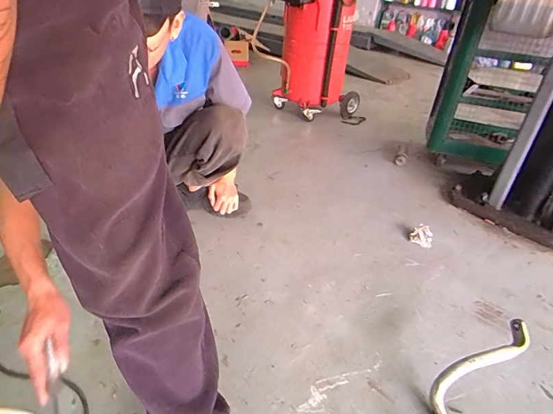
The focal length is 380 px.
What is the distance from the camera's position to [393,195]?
1571 mm

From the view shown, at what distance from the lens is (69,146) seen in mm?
354

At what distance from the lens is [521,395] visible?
85.5 cm

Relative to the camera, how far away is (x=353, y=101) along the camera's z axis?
233.7 cm

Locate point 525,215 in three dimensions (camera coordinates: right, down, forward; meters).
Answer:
(0.970, 0.033, 1.500)

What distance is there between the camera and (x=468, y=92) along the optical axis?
1.669 metres

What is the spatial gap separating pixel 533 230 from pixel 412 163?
1.993ft

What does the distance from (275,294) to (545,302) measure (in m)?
0.789

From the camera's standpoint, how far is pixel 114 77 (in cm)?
37.0

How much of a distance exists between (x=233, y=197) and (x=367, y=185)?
2.087 feet

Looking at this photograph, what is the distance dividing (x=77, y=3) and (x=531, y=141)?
146.6 centimetres

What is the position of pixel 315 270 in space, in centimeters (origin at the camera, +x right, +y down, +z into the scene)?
(11.6, 19.1, 114.3)

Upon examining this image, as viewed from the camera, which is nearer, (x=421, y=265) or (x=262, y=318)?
(x=262, y=318)

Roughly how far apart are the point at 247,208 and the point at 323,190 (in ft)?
1.266

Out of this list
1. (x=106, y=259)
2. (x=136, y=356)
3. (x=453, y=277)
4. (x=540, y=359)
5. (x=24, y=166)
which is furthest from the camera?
(x=453, y=277)

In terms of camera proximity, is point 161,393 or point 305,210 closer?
point 161,393

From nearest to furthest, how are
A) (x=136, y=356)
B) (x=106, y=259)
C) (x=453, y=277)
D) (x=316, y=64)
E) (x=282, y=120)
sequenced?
(x=106, y=259), (x=136, y=356), (x=453, y=277), (x=316, y=64), (x=282, y=120)

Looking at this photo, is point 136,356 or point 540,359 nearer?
point 136,356

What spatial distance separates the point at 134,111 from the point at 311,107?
74.17 inches

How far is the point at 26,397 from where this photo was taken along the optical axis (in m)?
0.786

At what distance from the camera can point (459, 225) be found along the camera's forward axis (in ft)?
4.691

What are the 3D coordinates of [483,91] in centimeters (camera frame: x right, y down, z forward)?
(89.6, -50.2, 166.5)

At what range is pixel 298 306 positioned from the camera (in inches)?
40.27
